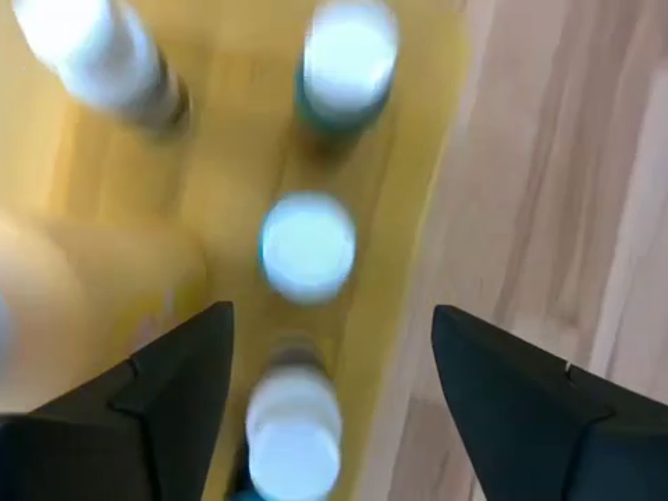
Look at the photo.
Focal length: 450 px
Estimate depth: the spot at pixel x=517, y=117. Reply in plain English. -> From where the picture was taken, the spot at pixel x=517, y=117 is about 23.6 cm away.
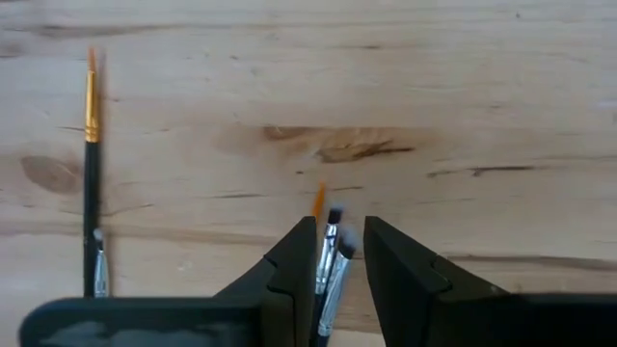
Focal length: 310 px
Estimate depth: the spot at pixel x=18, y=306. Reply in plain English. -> From where the picture was taken, the spot at pixel x=18, y=306 is about 17.0 cm away.
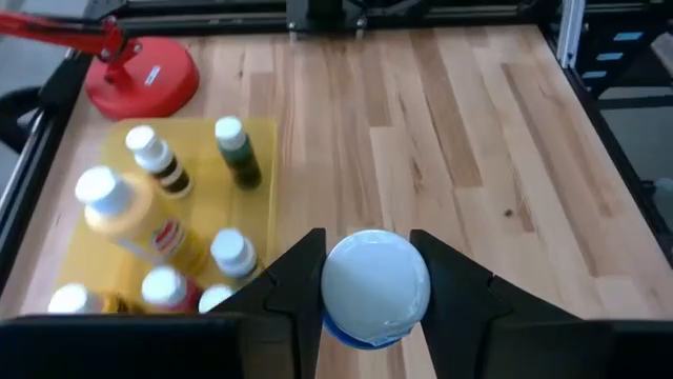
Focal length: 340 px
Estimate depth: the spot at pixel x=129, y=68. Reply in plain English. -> From where the picture was taken, the spot at pixel x=129, y=68 is about 46.6 cm away.
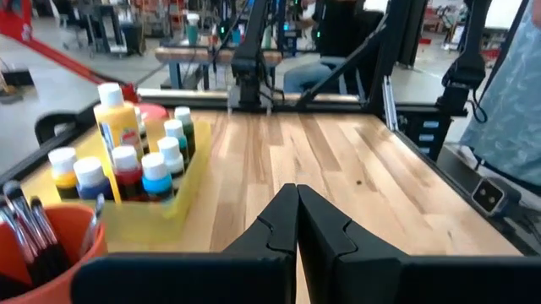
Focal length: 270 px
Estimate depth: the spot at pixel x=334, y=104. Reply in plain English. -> From where the picture was taken, the spot at pixel x=334, y=104 is about 81.4 cm away.
